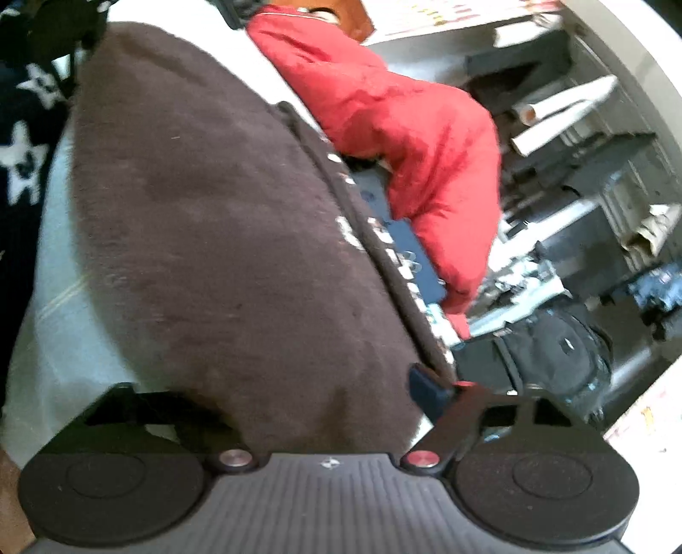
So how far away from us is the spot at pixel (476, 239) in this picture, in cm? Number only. 68.8
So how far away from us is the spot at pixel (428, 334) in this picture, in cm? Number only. 37.0
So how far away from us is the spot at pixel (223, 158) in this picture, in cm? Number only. 19.9
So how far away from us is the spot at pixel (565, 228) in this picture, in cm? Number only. 210.4
